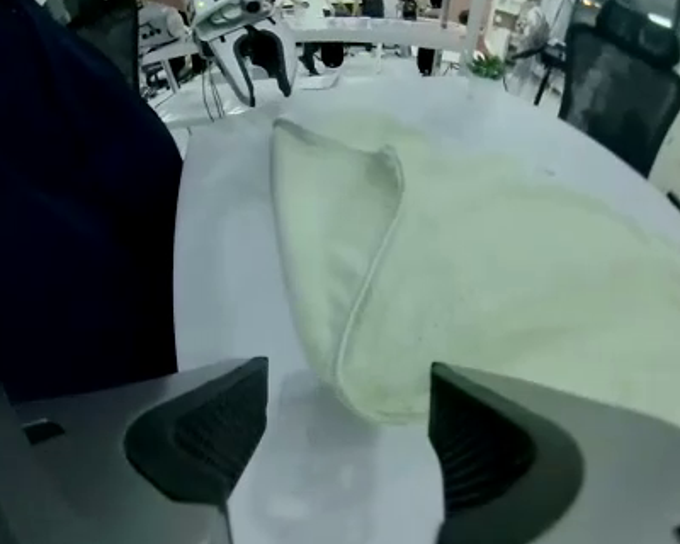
what depth is the surface at (272, 315) at
[A] 107 millimeters
[B] 286 millimeters
[C] 66 millimeters
[D] 175 millimeters

D

Nearer to camera: the towel located at (532, 271), or the surface at (325, 175)?
[A] the towel located at (532, 271)
[B] the surface at (325, 175)

A

For the log: distance between the towel located at (532, 271) and the surface at (334, 230)?
[A] 87 millimeters
[B] 174 millimeters

B

Under 100 millimeters from the camera, the surface at (334, 230)?
[A] No
[B] Yes

A

Let me know how far beyond the surface at (223, 65) the surface at (192, 121) sits along the viewing direction.
[A] 968 millimeters
[B] 612 millimeters
[C] 387 millimeters

A

Identify whichever of the surface at (510, 271) and the surface at (368, 362) lies farther from the camera.
[A] the surface at (368, 362)
[B] the surface at (510, 271)

B

